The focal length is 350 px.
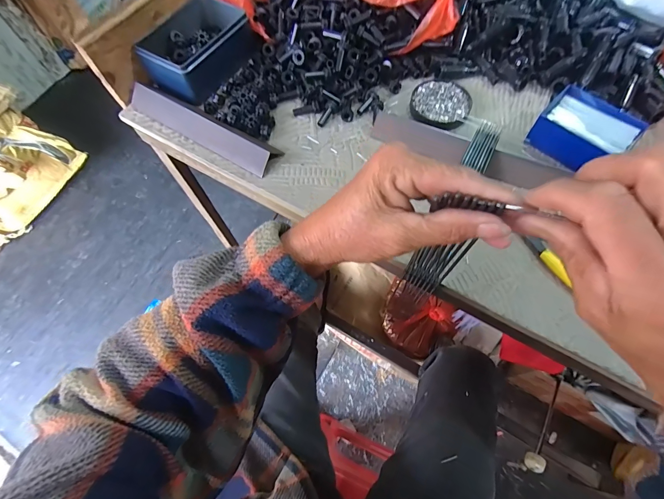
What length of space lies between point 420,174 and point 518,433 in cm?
92.2

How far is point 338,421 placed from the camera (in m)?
1.036

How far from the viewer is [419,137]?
1.579 feet

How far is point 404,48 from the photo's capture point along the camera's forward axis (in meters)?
0.528

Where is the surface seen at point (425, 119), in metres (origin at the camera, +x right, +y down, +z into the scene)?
(0.134, -0.184, 0.496)

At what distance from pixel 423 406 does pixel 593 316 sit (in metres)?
0.427

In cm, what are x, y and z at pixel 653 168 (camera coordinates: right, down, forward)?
(12.0, -3.0, 12.6)

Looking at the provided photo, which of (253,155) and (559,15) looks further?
(559,15)

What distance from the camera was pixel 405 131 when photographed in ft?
1.581

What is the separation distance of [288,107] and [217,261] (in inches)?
14.06

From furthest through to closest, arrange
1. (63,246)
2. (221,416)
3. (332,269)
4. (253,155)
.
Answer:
(63,246) > (332,269) > (253,155) > (221,416)

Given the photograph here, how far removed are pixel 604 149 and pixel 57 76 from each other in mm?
2542

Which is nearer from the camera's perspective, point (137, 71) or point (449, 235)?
point (449, 235)

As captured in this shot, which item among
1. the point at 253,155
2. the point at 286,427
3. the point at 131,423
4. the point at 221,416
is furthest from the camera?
the point at 286,427

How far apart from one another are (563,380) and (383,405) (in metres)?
0.501

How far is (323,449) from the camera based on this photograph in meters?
0.539

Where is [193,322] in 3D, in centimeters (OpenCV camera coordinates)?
(-8.5, 4.5, 21.4)

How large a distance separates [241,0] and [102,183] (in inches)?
54.33

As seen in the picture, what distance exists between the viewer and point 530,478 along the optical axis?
94.0cm

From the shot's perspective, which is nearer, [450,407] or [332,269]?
[450,407]

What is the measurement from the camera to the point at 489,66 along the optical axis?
54.0cm

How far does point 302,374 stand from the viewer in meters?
0.578

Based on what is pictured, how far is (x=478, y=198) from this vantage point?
174 mm
